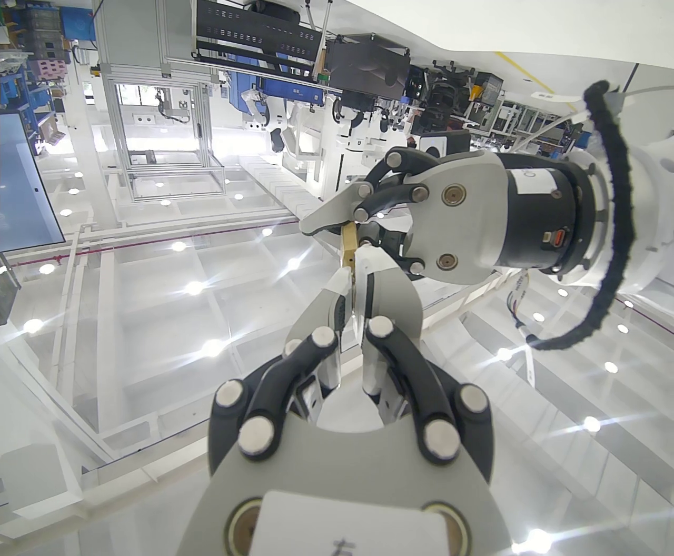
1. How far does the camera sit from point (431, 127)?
416.6cm.
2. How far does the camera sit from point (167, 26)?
203.6cm.
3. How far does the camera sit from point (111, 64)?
205.3cm.
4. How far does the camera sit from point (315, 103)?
246.5cm.
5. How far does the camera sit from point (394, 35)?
286.7cm.
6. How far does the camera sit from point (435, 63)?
381.5cm.
